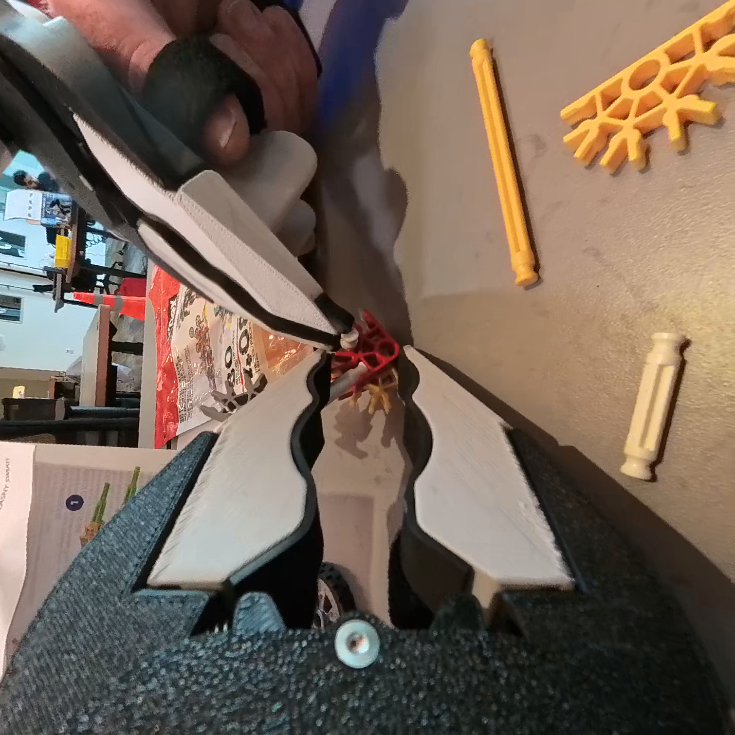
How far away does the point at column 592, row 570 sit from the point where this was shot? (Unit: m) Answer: About 0.062m from the camera.
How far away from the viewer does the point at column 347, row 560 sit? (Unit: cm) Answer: Approximately 17.0cm.
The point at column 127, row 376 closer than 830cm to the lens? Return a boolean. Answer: true
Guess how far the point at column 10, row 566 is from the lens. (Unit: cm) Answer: 9.7cm.
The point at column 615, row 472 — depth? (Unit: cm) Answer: About 9.5cm.
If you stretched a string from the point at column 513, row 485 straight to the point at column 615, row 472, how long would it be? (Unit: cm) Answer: 3.6cm or so.
